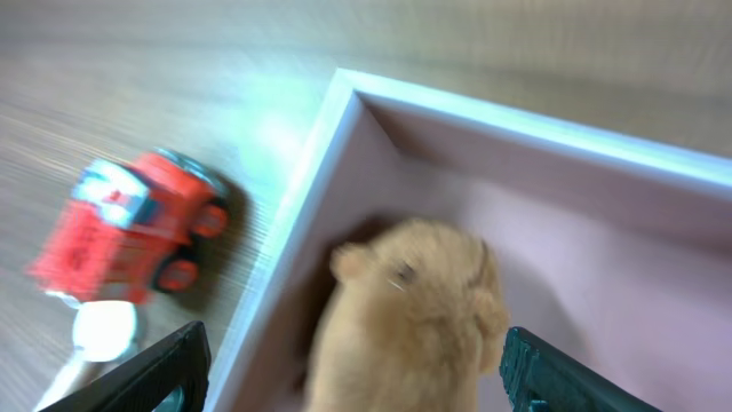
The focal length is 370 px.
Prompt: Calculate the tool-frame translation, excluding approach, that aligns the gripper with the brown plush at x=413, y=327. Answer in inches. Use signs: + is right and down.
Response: (0.7, 0.9)

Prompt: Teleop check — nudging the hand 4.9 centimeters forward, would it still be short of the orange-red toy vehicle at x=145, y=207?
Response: yes

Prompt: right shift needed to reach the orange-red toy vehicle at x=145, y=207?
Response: no

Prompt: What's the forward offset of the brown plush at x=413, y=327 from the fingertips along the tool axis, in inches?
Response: 1.2

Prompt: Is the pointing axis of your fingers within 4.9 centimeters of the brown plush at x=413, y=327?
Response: yes

